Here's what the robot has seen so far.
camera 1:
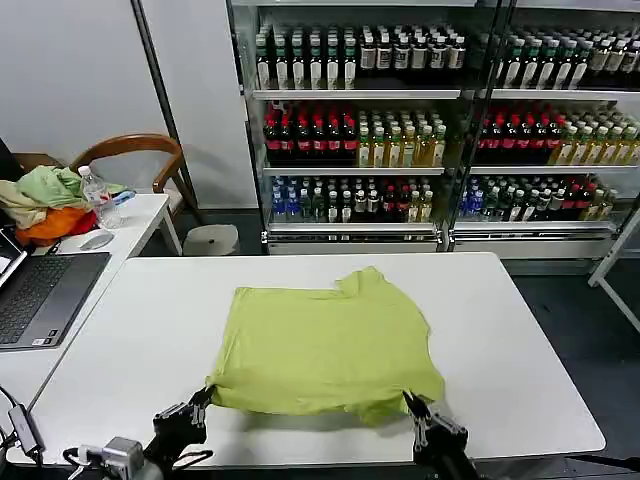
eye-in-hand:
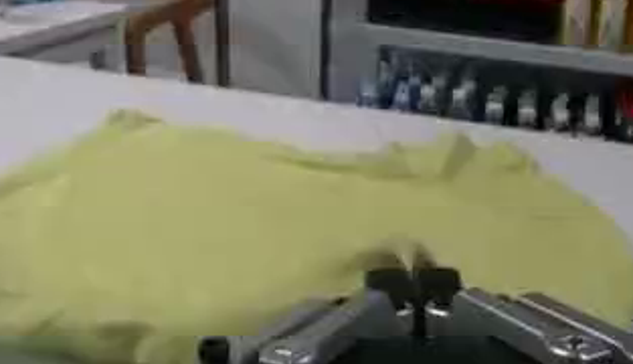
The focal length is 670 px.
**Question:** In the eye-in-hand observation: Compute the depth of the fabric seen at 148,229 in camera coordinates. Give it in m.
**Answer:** approximately 0.515 metres

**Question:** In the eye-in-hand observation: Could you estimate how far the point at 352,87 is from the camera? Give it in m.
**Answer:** approximately 1.661 metres

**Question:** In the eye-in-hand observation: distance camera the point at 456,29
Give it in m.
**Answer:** approximately 1.418 metres

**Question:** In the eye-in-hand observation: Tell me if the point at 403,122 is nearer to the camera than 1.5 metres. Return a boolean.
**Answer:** true

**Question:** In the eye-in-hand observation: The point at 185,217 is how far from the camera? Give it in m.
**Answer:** approximately 0.532 metres

